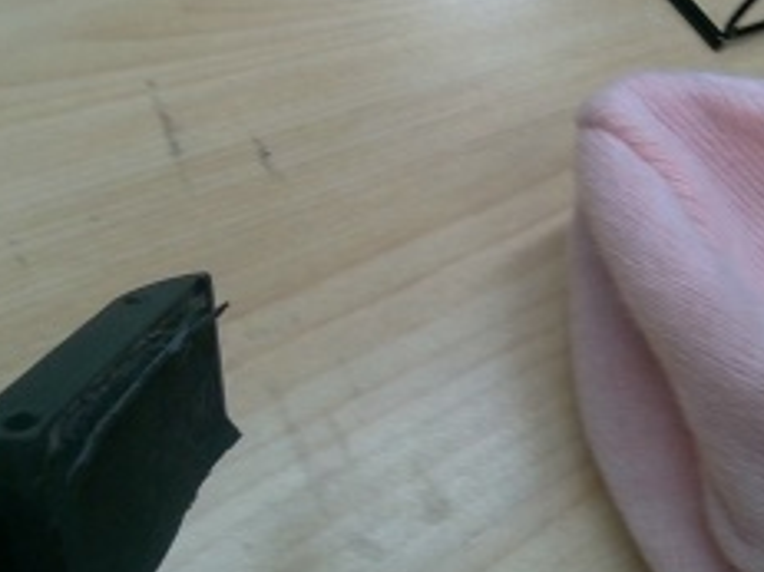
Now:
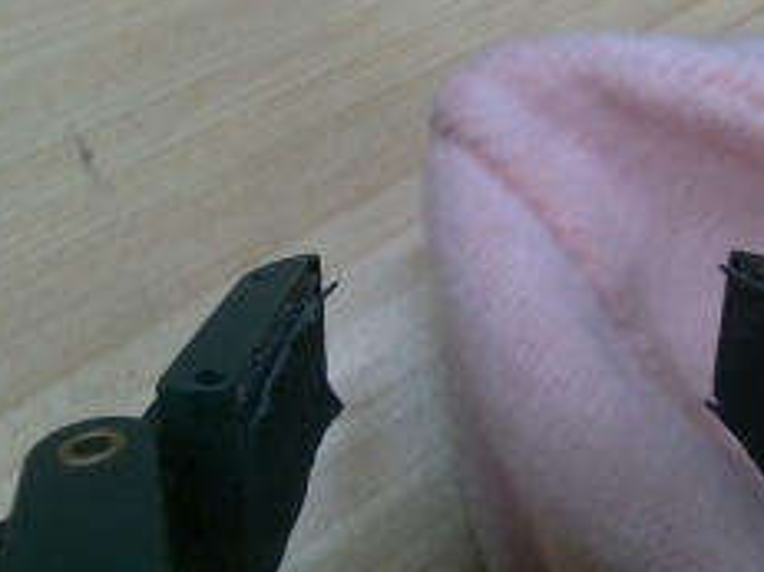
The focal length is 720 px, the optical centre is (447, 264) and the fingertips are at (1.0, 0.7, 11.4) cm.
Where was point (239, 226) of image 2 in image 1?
[387, 217]
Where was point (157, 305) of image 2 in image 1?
[317, 270]
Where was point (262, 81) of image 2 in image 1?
[406, 114]
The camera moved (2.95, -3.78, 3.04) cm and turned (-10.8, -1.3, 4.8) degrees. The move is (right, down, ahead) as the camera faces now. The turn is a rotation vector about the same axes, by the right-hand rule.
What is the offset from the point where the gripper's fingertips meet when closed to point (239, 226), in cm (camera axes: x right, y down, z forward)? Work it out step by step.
Match in image 1: (387, 217)
Lens distortion: small
With the camera's turn undone = (387, 217) rotated by (10.8, 1.3, -4.8) degrees = (392, 82)
Disparity in x = 392 - 239 = 153 px
Pixels from centre = 392 - 447 = -55 px
Depth = (focal length * move right - pixels from centre * move ahead) / disparity = (720 * 2.95 - (-55) * 3.04) / 153 = (2124 - (-167.2)) / 153 = 2291.2 / 153 = 15.0 cm
Right of the camera = (x - centre x) * depth / focal length = (239 - 447) * 15.0 / 720 = -4.3 cm
Down from the camera = (y - centre y) * depth / focal length = (226 - 264) * 15.0 / 720 = -0.8 cm
From the fingertips = (right, down, depth) - fingertips = (-4.3, -0.8, 15.0) - (1.0, 0.7, 11.4) = (-5.3, -1.5, 3.6) cm
Would the fingertips close on that exact spot? no
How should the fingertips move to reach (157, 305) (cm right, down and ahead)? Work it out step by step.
Match in image 1: (317, 270)
Lens distortion: small
With the camera's turn undone = (317, 270) rotated by (10.8, 1.3, -4.8) degrees = (327, 144)
Disparity in x = 327 - 157 = 170 px
Pixels from centre = 327 - 447 = -120 px
Depth = (focal length * move right - pixels from centre * move ahead) / disparity = (720 * 2.95 - (-120) * 3.04) / 170 = (2124 - (-364.8)) / 170 = 2488.8 / 170 = 14.6 cm
Right of the camera = (x - centre x) * depth / focal length = (157 - 447) * 14.6 / 720 = -5.9 cm
Down from the camera = (y - centre y) * depth / focal length = (305 - 264) * 14.6 / 720 = 0.8 cm
From the fingertips = (right, down, depth) - fingertips = (-5.9, 0.8, 14.6) - (1.0, 0.7, 11.4) = (-6.9, 0.1, 3.2) cm
Would the fingertips close on that exact spot? no
